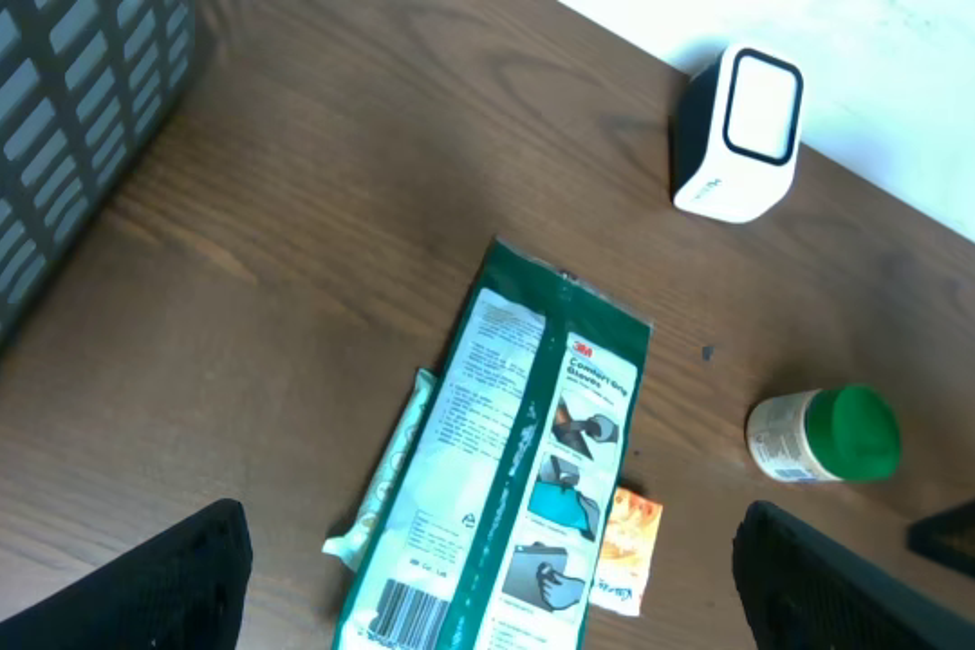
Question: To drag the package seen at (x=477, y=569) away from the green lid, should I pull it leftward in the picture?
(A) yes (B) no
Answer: A

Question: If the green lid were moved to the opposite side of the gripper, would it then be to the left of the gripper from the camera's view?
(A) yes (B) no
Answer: A

